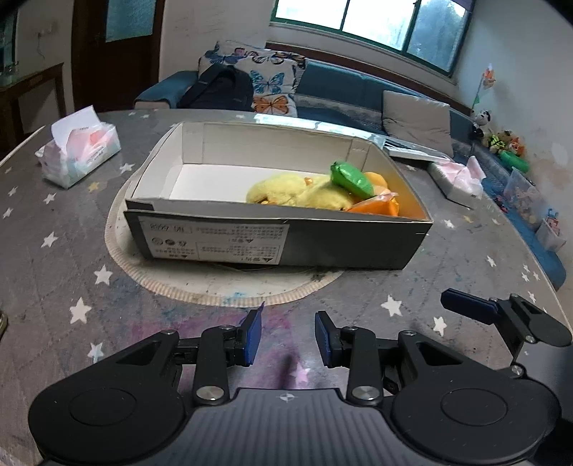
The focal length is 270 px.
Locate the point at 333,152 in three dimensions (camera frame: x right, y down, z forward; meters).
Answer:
(0.067, -0.146, 0.369)

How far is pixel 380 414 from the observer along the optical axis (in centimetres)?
5.2

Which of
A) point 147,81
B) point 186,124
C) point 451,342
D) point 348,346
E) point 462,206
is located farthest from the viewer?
point 147,81

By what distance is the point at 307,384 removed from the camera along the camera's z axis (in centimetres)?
18.2

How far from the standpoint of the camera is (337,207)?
0.258m

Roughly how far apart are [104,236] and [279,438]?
28.0cm

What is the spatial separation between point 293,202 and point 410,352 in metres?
0.186

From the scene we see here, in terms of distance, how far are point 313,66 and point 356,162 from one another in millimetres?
1602

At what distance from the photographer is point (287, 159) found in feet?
1.215

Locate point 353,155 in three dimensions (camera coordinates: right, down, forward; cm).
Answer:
(9.7, -14.5, 37.3)

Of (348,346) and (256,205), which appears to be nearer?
(348,346)

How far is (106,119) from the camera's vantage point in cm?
45.0

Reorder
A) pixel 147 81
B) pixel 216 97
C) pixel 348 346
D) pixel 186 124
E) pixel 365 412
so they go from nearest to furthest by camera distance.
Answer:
pixel 365 412, pixel 348 346, pixel 186 124, pixel 216 97, pixel 147 81

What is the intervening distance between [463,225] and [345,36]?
251.1cm

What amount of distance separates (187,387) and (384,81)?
222.6 centimetres

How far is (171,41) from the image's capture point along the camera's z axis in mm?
1335

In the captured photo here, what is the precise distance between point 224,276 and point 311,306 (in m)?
0.083

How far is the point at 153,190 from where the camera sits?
0.241 m

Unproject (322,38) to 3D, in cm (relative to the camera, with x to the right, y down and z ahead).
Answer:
(31.2, -193.2, 182.7)

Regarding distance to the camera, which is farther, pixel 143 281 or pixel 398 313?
pixel 398 313

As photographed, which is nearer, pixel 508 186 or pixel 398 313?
pixel 398 313

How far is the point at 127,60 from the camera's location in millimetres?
1450

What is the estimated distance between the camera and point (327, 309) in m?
0.233
